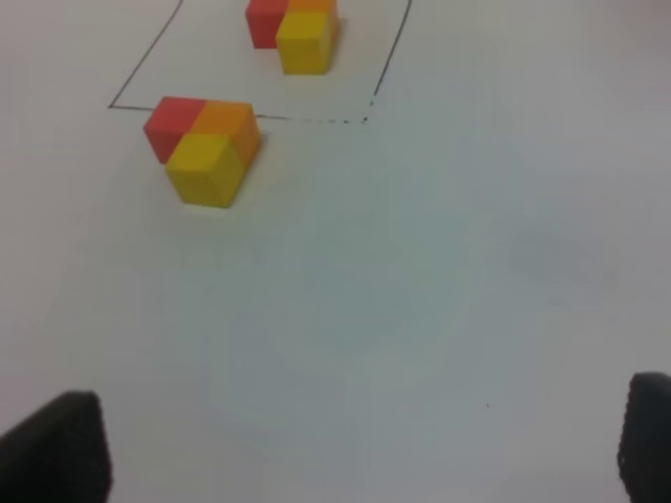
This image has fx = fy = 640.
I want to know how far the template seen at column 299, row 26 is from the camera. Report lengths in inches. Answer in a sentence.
In camera coordinates, the template seen at column 299, row 26 has a depth of 22.7in.

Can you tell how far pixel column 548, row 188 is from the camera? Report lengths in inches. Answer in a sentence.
The distance between the lens and pixel column 548, row 188 is 18.8in.

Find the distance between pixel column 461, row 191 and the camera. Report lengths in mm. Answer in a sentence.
The distance between the lens and pixel column 461, row 191 is 486mm.

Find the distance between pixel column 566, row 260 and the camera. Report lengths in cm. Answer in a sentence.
Measured from the camera, pixel column 566, row 260 is 43.5cm away.

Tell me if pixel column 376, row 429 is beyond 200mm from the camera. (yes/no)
yes

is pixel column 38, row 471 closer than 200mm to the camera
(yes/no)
yes

